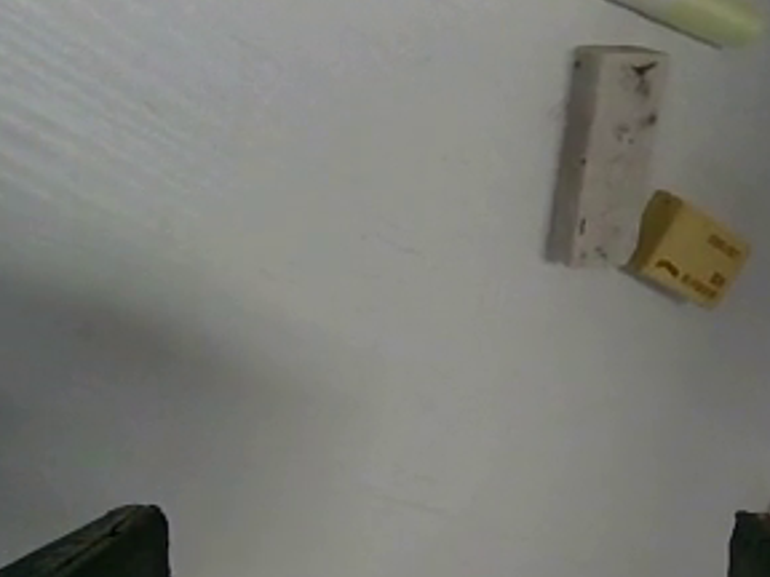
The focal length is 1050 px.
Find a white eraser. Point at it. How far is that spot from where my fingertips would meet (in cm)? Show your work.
Where the fingertips would meet: pixel (442, 532), depth ≈ 14.9 cm
White eraser: pixel (602, 190), depth ≈ 26.1 cm
Ahead = object depth - fingertip depth = 26.1 - 14.9 = 11.2 cm
Right of the fingertips ≈ 3.6 cm
Down from the fingertips ≈ -7.2 cm
Total distance = sqrt(ahead^2 + right^2 + down^2) = sqrt(11.2^2 + 3.6^2 + (-7.2)^2) = 13.8 cm
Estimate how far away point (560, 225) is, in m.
0.27
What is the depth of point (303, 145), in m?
0.23
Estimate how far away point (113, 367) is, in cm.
23.0
